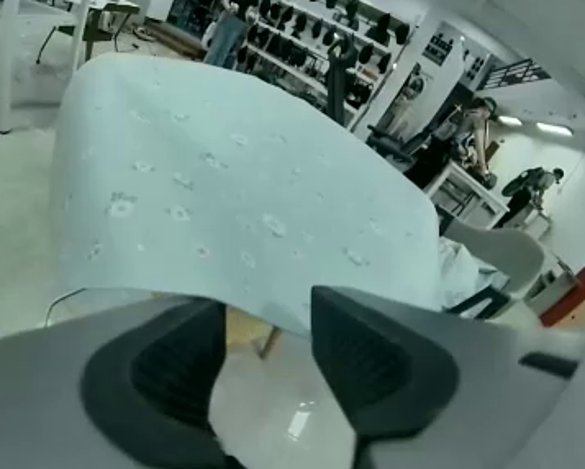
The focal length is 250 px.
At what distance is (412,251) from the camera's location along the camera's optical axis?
307 millimetres

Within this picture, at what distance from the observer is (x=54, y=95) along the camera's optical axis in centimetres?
107.6

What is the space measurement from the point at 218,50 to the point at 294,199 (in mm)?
3102

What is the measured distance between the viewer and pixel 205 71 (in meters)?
0.410

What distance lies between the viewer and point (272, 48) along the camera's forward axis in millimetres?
2724

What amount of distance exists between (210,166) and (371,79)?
3.083m

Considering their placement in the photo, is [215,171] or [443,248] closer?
[215,171]

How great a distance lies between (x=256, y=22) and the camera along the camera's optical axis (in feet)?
8.261

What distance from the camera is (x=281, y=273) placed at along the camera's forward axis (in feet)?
0.597

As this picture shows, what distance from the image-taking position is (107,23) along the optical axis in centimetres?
197.2

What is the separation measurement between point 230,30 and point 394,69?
7.415 feet

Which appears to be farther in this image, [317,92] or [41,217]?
[317,92]

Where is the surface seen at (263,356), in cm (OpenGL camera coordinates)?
(-9.4, -42.3, -84.2)

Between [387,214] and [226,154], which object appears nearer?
[226,154]

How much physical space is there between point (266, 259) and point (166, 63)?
0.406m

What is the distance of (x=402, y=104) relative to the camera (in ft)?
15.817

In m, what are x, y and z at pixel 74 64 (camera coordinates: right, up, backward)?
(-1.352, 0.965, -0.932)

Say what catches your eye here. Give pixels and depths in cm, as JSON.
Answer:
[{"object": "tablecloth", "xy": [235, 195], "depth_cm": 20.8}]
